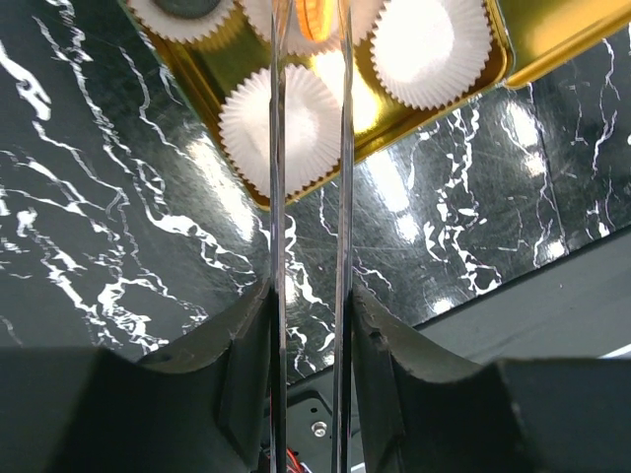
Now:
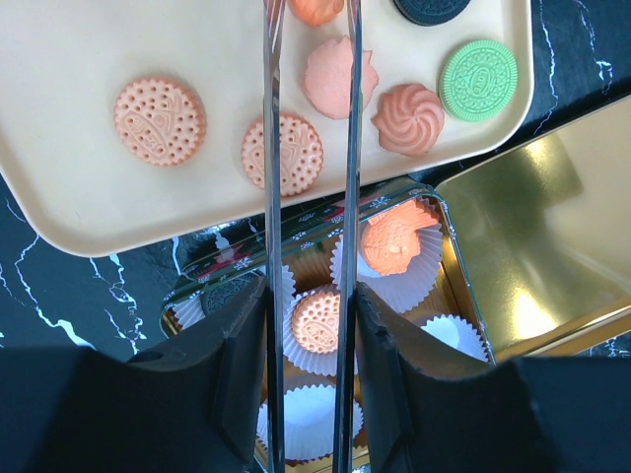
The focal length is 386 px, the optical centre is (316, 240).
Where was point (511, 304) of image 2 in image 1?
out of view
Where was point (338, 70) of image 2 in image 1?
out of view
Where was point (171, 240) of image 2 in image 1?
out of view
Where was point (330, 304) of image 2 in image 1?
out of view
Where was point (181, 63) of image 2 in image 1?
out of view
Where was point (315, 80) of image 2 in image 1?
out of view
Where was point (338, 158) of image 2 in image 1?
out of view
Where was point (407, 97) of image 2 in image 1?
out of view
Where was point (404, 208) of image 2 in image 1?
out of view
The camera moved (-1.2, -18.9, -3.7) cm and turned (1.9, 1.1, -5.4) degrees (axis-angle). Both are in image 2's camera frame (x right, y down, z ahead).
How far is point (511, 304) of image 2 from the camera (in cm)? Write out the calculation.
Match in image 1: out of view, so can't triangulate
Depth ≈ 28.8 cm
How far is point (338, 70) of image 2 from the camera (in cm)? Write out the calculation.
Match in image 1: out of view, so can't triangulate
Depth ≈ 20.6 cm
